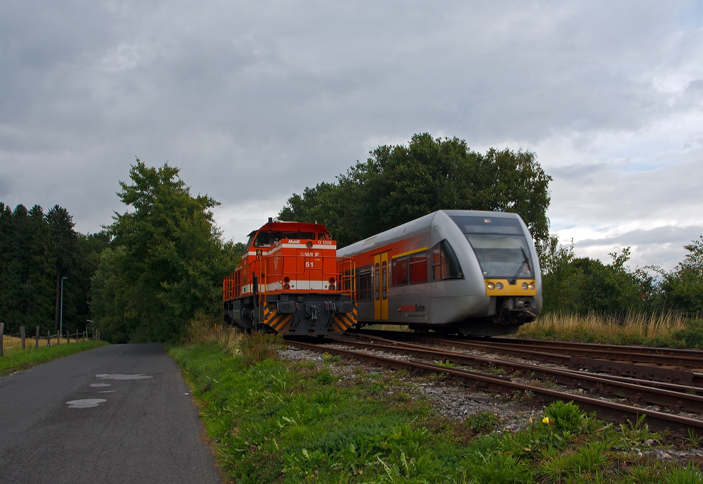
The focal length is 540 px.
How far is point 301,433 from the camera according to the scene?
17.3 ft

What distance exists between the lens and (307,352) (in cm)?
1304

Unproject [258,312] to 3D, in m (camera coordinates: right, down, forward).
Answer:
(-2.63, 1.98, 15.15)

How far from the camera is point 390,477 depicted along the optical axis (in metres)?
3.84

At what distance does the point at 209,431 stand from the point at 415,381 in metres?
3.05

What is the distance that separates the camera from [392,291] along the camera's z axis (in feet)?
56.1

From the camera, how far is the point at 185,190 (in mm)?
29625

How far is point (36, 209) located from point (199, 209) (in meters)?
57.8

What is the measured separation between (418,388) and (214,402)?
3164 millimetres

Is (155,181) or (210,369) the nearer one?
(210,369)

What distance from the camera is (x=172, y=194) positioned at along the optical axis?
88.6ft

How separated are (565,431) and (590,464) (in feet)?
2.44

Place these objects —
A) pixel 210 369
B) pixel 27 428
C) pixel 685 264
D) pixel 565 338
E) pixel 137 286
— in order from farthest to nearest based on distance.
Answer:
pixel 137 286 > pixel 685 264 > pixel 565 338 > pixel 210 369 > pixel 27 428

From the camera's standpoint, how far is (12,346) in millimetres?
21984

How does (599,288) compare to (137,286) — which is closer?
(599,288)

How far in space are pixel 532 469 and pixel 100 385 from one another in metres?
9.44

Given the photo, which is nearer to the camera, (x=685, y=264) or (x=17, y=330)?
(x=685, y=264)

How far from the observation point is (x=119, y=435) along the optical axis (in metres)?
6.44

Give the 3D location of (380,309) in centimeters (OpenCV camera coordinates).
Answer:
(98, 230, 1822)

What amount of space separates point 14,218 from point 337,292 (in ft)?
220

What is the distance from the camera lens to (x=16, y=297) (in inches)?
2482

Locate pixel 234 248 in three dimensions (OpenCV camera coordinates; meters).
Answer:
(-5.65, 0.31, 25.88)

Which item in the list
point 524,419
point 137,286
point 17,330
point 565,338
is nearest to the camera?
point 524,419
